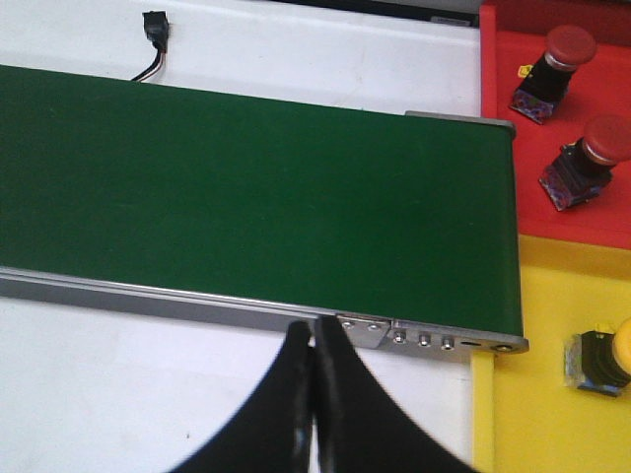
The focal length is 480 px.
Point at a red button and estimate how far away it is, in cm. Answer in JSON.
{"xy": [570, 44], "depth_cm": 36.6}
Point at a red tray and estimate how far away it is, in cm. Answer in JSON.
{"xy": [514, 25], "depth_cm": 46.7}
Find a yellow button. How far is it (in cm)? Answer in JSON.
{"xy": [623, 335], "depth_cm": 27.9}
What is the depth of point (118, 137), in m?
0.330
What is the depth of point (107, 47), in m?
0.456
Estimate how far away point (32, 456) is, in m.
0.308
